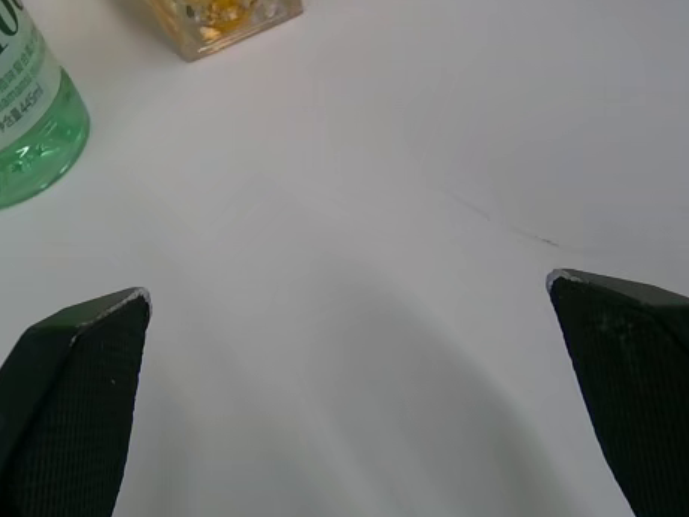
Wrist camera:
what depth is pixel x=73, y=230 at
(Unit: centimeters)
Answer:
18.3 centimeters
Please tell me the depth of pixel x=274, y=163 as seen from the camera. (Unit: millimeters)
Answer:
190 millimeters
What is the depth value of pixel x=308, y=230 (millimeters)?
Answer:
174 millimeters
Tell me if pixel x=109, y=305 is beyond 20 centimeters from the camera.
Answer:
no
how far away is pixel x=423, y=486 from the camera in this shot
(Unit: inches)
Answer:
5.2 inches
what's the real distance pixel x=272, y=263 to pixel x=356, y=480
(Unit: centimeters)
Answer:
6.4 centimeters
